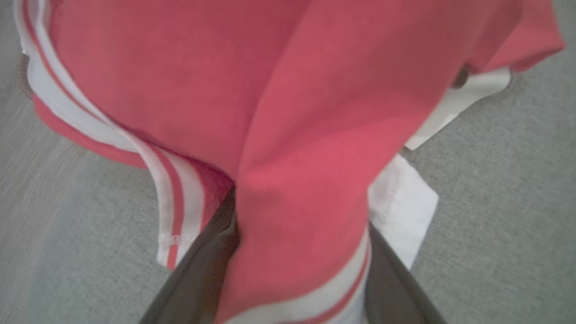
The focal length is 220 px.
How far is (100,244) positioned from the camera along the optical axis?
0.353 ft

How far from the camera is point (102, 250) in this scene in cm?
10.7

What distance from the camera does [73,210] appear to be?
0.372 ft

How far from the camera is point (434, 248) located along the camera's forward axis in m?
0.092

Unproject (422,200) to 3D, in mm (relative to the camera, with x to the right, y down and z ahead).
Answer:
(58, 12, 93)

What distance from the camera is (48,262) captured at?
0.115m

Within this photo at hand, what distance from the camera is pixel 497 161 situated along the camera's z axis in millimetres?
95

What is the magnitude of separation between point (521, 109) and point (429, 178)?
58 mm

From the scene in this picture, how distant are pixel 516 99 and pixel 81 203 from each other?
8.80 inches

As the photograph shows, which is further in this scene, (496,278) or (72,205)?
(72,205)

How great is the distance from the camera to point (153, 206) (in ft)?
0.350

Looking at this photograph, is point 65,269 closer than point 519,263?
No

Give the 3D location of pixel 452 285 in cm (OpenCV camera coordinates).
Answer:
(7.0, 4.9, 9.1)

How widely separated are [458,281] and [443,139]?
6.2 centimetres

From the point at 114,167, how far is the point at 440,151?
0.159m

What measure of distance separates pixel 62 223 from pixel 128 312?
63mm

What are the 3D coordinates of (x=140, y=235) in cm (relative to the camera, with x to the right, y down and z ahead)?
(-7.2, 3.1, 10.5)

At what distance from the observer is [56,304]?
0.110 m

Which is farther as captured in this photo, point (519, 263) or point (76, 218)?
point (76, 218)

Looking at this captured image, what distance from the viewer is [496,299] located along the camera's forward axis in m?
0.090

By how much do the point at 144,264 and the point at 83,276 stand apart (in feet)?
0.125
